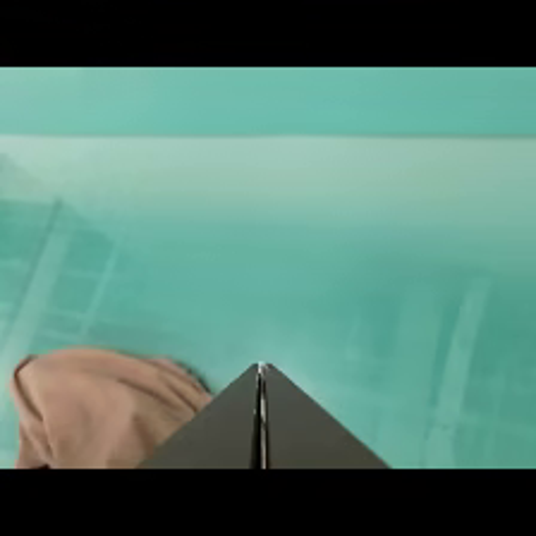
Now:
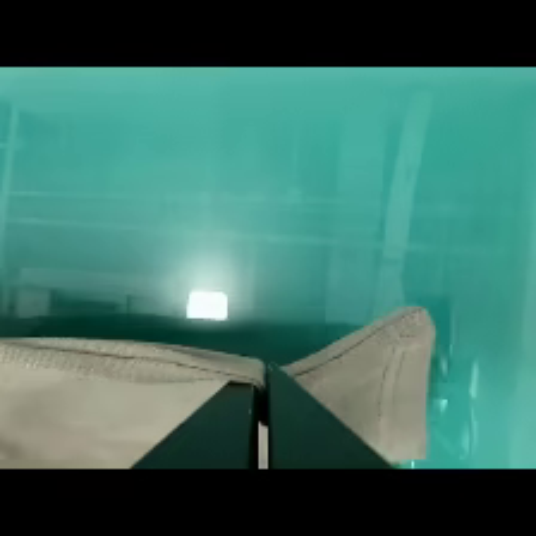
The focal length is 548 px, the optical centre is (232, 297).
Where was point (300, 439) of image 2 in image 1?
on the gripper
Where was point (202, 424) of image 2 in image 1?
on the gripper
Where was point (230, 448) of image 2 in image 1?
on the gripper
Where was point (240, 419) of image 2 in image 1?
on the gripper
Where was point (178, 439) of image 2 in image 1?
on the gripper
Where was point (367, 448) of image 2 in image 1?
on the gripper
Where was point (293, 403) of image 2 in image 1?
on the gripper
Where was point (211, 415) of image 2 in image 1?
on the gripper
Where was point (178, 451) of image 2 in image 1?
on the gripper
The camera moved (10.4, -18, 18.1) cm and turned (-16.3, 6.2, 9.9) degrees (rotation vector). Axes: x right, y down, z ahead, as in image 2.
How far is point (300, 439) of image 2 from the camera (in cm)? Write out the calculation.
Match in image 1: it moves with the camera, so can't triangulate
Depth ≈ 11.8 cm
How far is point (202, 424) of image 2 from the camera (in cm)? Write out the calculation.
Match in image 1: it moves with the camera, so can't triangulate
Depth ≈ 12.3 cm
